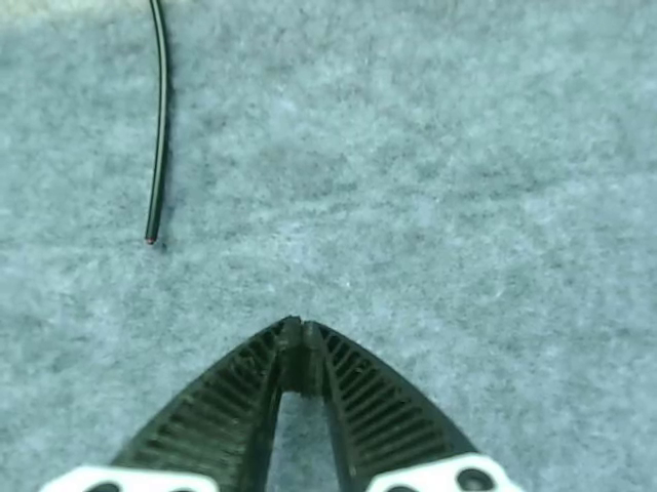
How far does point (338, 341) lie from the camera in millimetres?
113

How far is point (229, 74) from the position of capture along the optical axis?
13.9 centimetres

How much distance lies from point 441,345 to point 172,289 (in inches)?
3.02

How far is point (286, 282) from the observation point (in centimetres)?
13.0

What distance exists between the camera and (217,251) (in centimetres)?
13.3

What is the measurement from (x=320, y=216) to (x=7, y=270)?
0.306 feet

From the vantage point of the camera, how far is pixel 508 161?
13.0 cm

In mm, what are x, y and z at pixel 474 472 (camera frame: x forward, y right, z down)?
(75, 22, 36)

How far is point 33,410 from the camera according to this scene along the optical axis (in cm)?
13.0

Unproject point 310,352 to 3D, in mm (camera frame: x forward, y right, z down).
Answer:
(111, -7, 25)

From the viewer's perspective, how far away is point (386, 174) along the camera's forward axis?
0.433ft

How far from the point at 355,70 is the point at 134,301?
0.093 metres

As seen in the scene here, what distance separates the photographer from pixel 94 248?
0.443 ft

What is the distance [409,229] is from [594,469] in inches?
3.08

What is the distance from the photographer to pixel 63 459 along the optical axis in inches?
5.03

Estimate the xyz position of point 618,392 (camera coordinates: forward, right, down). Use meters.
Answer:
(0.121, 0.072, 0.038)

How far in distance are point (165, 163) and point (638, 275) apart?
13.5 cm

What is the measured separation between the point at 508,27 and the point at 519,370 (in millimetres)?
98
